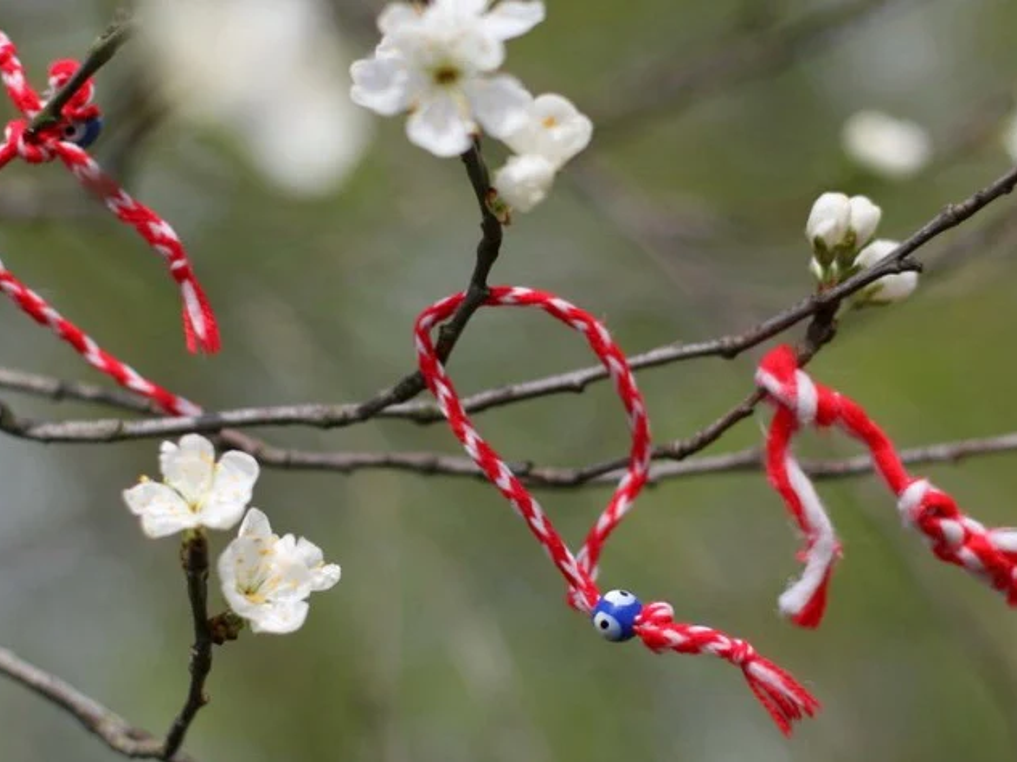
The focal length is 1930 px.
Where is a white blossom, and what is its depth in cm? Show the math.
Location: (193, 489)
Opposite edges: (130, 510), (257, 467)
Span in the image = sqrt((257 - 130)**2 + (510 - 467)**2) = 134 px
Real span ~ 2.1 cm
Distance from the camera = focal length * real span / span in the image = 1930 * 2.1 / 134 = 30.2 cm
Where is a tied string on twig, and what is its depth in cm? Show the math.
Location: (585, 563)
Opposite edges: (447, 299), (788, 733)
Span in the image = sqrt((788 - 447)**2 + (733 - 299)**2) = 552 px
Real span ~ 9.3 cm
Distance from the camera = focal length * real span / span in the image = 1930 * 9.3 / 552 = 32.5 cm
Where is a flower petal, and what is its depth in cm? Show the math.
Location: (230, 491)
Opposite edges: (214, 528), (246, 454)
Span in the image = sqrt((246 - 214)**2 + (528 - 454)**2) = 81 px
Real span ~ 1.3 cm
Distance from the camera = focal length * real span / span in the image = 1930 * 1.3 / 81 = 31.0 cm
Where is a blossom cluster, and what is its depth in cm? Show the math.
Location: (256, 547)
Opposite edges: (161, 444), (307, 614)
Span in the image = sqrt((307 - 161)**2 + (614 - 444)**2) = 224 px
Real span ~ 3.6 cm
Distance from the camera = focal length * real span / span in the image = 1930 * 3.6 / 224 = 31.0 cm
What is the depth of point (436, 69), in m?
0.285
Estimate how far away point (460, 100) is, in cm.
28.5
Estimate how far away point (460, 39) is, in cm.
28.3
